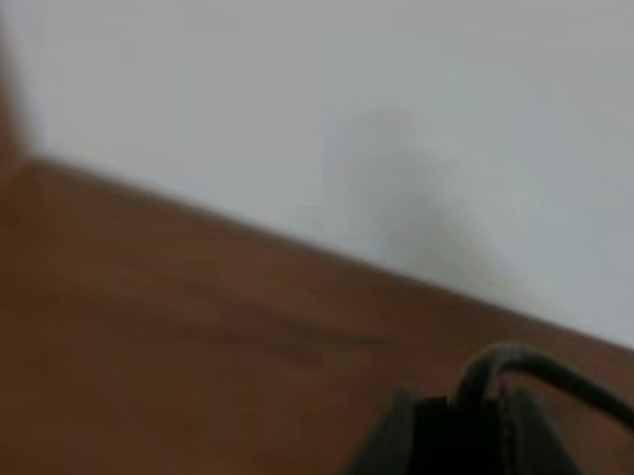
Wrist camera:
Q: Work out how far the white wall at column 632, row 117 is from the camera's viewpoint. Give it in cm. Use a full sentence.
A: Seen from the camera, the white wall at column 632, row 117 lies at a depth of 44.0 cm.
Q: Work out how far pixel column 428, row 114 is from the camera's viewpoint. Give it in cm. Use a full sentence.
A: Seen from the camera, pixel column 428, row 114 lies at a depth of 51.5 cm.
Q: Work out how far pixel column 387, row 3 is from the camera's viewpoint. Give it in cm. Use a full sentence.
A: Seen from the camera, pixel column 387, row 3 lies at a depth of 46.8 cm.
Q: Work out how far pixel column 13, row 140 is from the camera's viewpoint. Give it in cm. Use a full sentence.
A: Seen from the camera, pixel column 13, row 140 lies at a depth of 72.5 cm.
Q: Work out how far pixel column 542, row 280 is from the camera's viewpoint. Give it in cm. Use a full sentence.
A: Seen from the camera, pixel column 542, row 280 lies at a depth of 57.8 cm.
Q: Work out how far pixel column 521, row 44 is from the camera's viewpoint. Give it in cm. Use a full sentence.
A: Seen from the camera, pixel column 521, row 44 lies at a depth of 44.2 cm.
